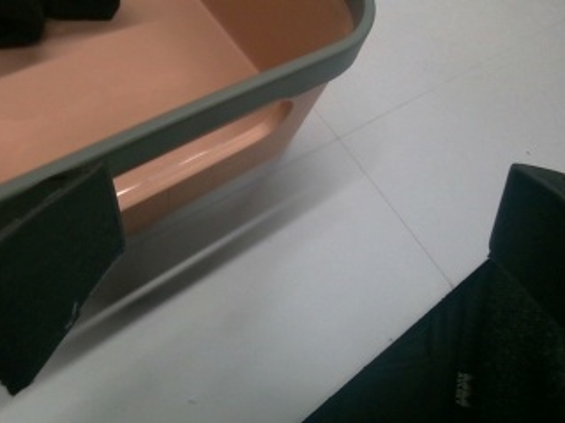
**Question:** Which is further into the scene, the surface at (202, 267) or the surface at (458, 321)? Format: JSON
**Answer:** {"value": "surface at (458, 321)"}

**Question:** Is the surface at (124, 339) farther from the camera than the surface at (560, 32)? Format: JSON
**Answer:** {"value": false}

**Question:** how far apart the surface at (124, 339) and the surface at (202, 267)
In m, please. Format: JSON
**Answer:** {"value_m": 0.044}

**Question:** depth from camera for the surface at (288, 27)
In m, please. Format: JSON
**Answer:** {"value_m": 0.194}

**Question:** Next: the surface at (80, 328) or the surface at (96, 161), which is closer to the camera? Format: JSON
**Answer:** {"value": "surface at (96, 161)"}

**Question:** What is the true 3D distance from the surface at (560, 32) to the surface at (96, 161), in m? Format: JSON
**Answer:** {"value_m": 0.407}

